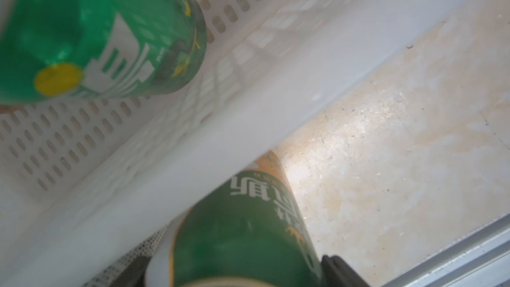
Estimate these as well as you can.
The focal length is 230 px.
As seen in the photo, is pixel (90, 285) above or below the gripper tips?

below

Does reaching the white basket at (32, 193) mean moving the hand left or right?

left

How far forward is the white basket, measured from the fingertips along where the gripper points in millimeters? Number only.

78

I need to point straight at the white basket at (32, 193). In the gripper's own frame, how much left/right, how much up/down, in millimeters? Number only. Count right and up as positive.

[-158, -37]

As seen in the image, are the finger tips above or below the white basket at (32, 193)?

below

